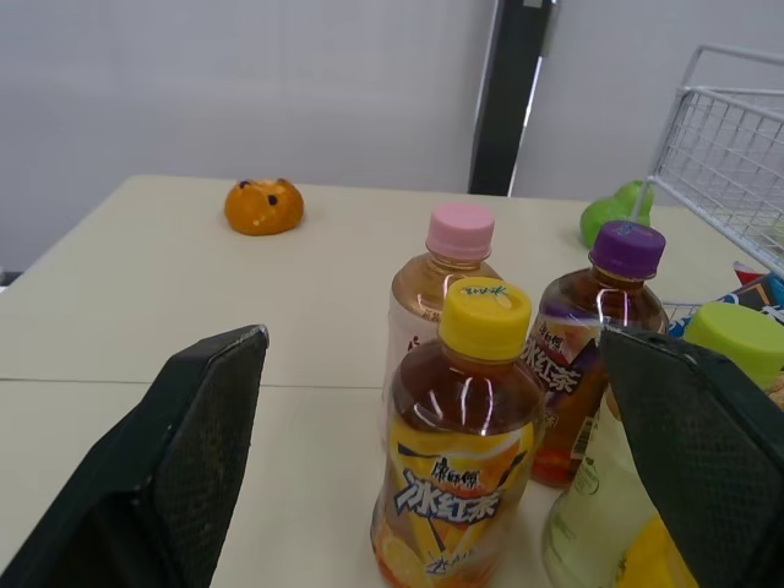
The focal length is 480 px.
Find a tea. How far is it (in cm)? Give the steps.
Pixel: (469, 472)
Edges: (387, 426), (537, 446)
Size in pixels = √((537 − 387)² + (446 − 426)²) = 151 px
True size ≈ 5.4 cm
Depth = focal length × true size / size in pixels = 480 × 5.4 / 151 = 17.2 cm
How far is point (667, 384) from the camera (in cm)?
7.8
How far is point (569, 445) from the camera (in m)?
0.258
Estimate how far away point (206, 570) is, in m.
0.069
